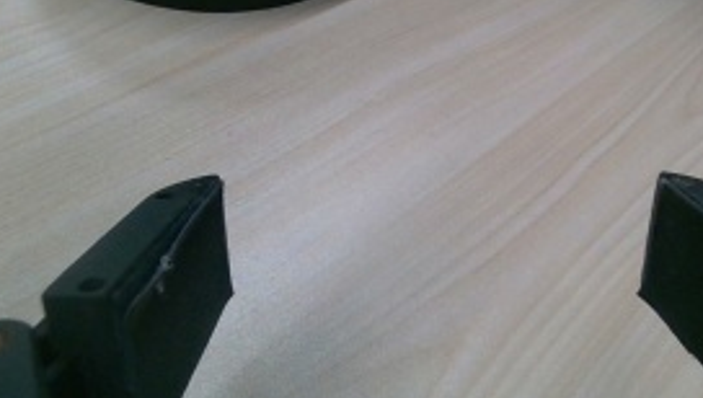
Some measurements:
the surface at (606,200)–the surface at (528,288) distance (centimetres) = 4.8
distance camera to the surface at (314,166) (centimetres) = 17.5
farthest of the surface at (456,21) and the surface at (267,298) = surface at (456,21)
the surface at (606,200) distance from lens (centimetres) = 18.7
